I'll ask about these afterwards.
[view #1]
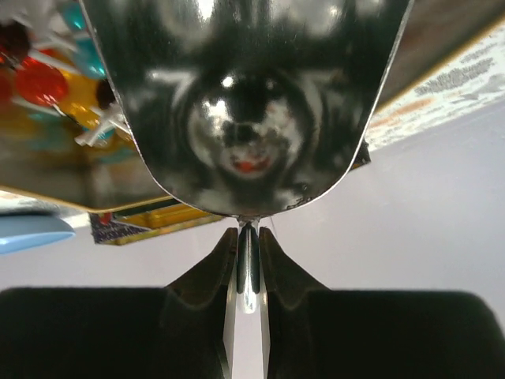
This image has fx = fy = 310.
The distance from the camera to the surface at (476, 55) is 21.7 centimetres.
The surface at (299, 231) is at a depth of 80.4 centimetres.
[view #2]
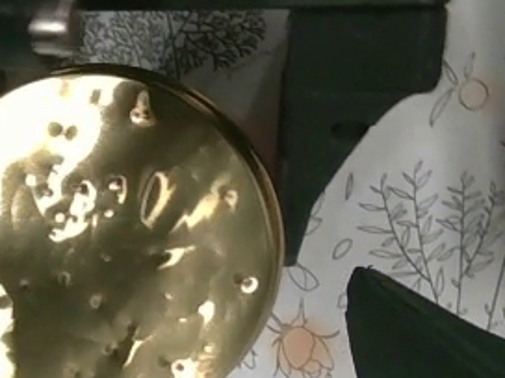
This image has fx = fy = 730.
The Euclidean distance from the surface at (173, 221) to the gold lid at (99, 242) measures 1.7 centimetres.
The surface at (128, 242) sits 15.8 centimetres from the camera.
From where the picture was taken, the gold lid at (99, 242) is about 15.9 centimetres away.
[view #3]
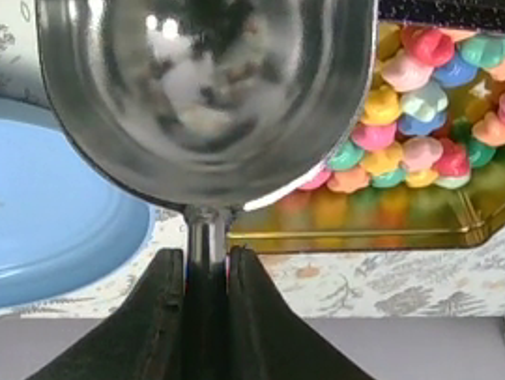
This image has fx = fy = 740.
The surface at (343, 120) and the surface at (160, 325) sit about 5.4 centimetres from each other.
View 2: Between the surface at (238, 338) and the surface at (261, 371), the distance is 7.4 centimetres.
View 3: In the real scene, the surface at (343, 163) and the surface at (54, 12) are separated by 27.9 centimetres, point to point.
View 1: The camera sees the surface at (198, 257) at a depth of 73.7 centimetres.
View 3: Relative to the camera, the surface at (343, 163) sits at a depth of 39.0 centimetres.
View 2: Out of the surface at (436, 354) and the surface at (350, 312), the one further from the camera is the surface at (350, 312).
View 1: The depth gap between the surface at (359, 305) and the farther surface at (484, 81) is 25.5 centimetres.
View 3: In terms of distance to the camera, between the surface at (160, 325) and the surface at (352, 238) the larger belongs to the surface at (352, 238).
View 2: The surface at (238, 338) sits 16.0 centimetres from the camera.
